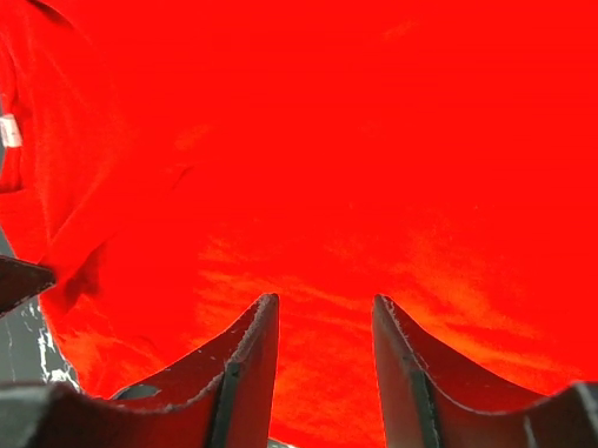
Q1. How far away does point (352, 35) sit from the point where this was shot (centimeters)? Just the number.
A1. 26.6

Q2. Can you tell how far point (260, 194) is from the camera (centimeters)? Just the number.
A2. 31.9

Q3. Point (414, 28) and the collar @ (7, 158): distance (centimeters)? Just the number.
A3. 40.6

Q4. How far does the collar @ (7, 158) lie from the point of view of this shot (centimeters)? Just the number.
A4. 46.2

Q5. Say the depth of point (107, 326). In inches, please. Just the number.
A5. 16.7

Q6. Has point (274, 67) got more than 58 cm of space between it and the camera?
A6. nope

